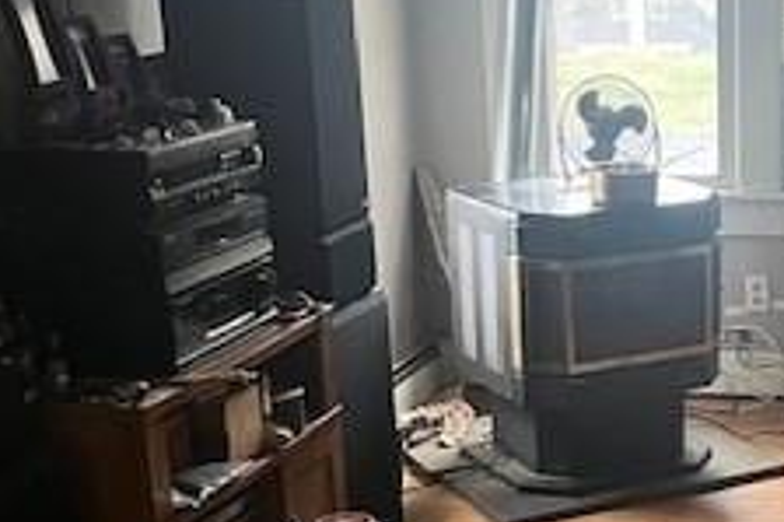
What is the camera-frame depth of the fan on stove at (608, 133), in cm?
436.7
